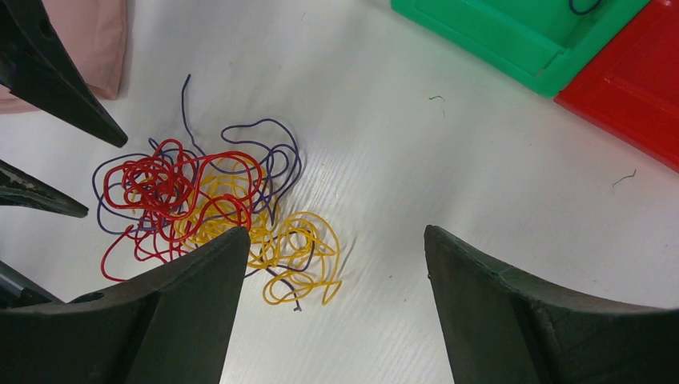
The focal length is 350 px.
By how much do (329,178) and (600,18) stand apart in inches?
7.37

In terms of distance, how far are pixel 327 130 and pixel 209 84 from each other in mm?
110

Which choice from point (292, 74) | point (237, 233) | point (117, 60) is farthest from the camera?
point (117, 60)

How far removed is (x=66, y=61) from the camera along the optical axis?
0.566ft

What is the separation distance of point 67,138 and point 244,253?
0.290 metres

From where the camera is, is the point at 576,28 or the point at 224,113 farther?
the point at 224,113

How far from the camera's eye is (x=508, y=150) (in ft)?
0.801

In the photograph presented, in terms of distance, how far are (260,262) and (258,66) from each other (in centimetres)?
16.0

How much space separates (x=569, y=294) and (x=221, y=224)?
0.242 m

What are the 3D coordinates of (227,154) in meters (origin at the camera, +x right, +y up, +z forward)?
(-0.091, 0.031, 0.283)

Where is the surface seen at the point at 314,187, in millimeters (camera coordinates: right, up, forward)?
(-19, 4, 273)

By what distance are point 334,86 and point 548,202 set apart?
17.7cm

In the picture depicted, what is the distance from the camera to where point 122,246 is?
0.311m

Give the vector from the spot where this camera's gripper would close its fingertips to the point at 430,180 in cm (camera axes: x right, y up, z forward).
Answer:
(7.0, 2.6, 10.6)

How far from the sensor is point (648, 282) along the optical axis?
0.229m

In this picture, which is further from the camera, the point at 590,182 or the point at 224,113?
the point at 224,113

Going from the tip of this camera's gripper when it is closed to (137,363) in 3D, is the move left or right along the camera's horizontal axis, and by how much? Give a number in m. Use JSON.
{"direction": "left", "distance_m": 0.038}

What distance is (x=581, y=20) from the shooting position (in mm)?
221

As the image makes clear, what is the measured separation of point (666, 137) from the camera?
0.632 ft

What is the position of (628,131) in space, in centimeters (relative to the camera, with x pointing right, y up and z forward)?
(17.1, 3.6, 20.1)

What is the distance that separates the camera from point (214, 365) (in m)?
0.109

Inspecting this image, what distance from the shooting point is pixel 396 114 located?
25.9cm

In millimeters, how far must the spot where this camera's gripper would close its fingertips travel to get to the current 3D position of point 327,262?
129

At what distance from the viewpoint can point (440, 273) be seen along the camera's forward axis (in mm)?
125

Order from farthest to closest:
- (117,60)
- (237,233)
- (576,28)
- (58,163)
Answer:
(58,163) > (117,60) > (576,28) > (237,233)

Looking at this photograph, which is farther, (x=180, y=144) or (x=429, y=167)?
(x=180, y=144)

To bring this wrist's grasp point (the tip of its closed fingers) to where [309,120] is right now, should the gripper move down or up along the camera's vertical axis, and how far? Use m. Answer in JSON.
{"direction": "up", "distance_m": 0.074}
